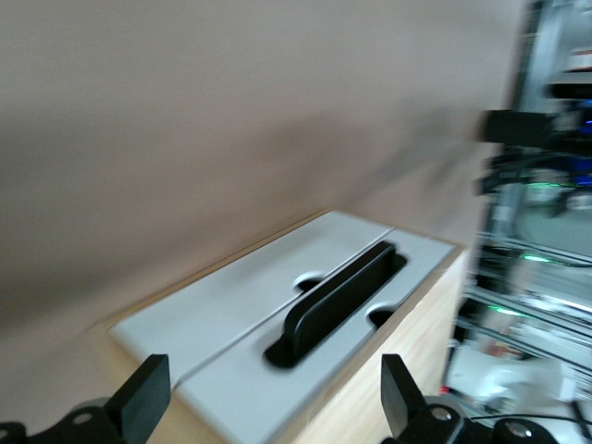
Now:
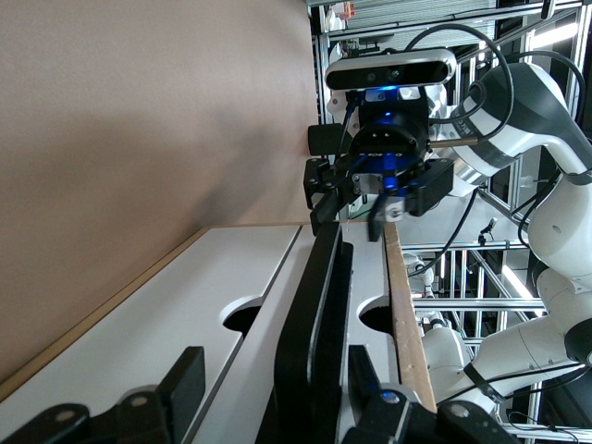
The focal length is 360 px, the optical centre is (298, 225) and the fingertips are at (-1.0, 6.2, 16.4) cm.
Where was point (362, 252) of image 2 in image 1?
[413, 268]
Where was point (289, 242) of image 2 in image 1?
[371, 241]
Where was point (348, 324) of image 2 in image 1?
[355, 313]
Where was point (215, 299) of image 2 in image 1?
[302, 265]
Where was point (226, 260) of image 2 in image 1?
[326, 238]
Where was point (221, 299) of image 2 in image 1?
[306, 266]
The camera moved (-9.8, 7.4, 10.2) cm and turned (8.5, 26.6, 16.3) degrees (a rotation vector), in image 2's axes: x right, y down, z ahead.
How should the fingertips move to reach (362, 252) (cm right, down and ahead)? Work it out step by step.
Match in image 1: (413, 268)
Lens distortion: small
With the camera's turn undone = (413, 268) rotated by (-8.5, -26.6, -16.3) degrees = (259, 311)
Parallax in x = 259 - 362 = -103 px
Pixels from centre = 259 - 298 = -39 px
Depth = (focal length * move right - pixels from centre * move ahead) / parallax = (360 * (-9.8) - (-39) * 10.2) / (-103) = (-3528 - (-397.8)) / (-103) = -3130.2 / (-103) = 30.4 cm
Right of the camera = (x - centre x) * depth / focal length = (362 - 298) * 30.4 / 360 = 5.4 cm
Down from the camera = (y - centre y) * depth / focal length = (252 - 225) * 30.4 / 360 = 2.3 cm
From the fingertips = (right, down, depth) - fingertips = (5.4, 2.3, 30.4) - (-1.0, 6.2, 16.4) = (6.4, -3.9, 14.0) cm
Between the fingers? no
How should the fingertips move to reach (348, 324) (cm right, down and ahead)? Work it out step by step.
Match in image 1: (355, 313)
Lens distortion: small
With the camera's turn undone = (355, 313) rotated by (-8.5, -26.6, -16.3) degrees = (218, 378)
Parallax in x = 218 - 348 = -130 px
Pixels from centre = 218 - 298 = -80 px
Depth = (focal length * move right - pixels from centre * move ahead) / parallax = (360 * (-9.8) - (-80) * 10.2) / (-130) = (-3528 - (-816)) / (-130) = -2712 / (-130) = 20.9 cm
Right of the camera = (x - centre x) * depth / focal length = (348 - 298) * 20.9 / 360 = 2.9 cm
Down from the camera = (y - centre y) * depth / focal length = (324 - 225) * 20.9 / 360 = 5.7 cm
From the fingertips = (right, down, depth) - fingertips = (2.9, 5.7, 20.9) - (-1.0, 6.2, 16.4) = (3.9, -0.5, 4.5) cm
Between the fingers? no
